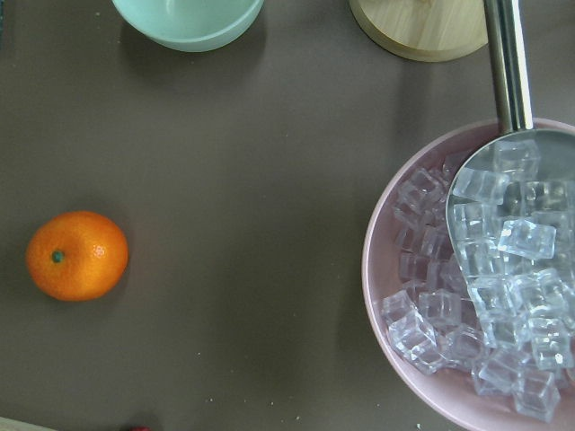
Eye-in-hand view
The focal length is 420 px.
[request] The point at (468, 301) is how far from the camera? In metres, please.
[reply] That's 0.292 metres.
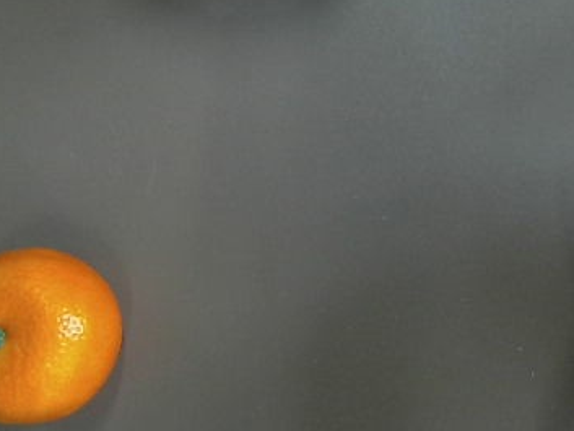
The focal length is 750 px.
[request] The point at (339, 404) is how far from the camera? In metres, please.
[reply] That's 0.332 metres.
